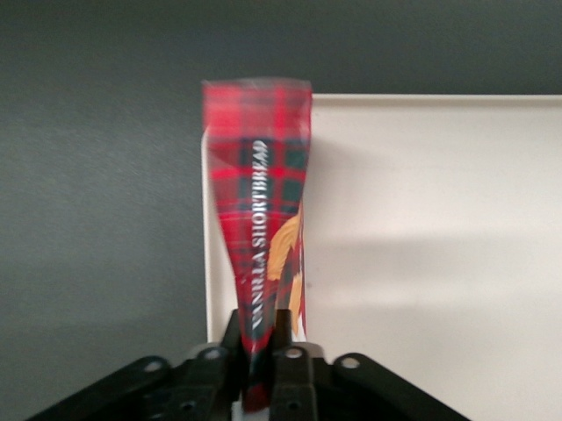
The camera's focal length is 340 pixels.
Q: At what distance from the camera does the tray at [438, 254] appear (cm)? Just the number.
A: 24.6
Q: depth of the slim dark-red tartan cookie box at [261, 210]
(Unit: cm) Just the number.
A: 11.5
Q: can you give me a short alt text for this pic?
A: a black gripper holds a red tartan pack of vanilla shortbread over the edge of a white tray.
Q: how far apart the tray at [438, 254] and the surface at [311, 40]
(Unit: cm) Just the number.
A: 17.7
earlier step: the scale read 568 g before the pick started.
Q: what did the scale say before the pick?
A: 568 g
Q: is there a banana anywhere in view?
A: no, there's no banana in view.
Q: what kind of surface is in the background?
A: a plain dark grey surface
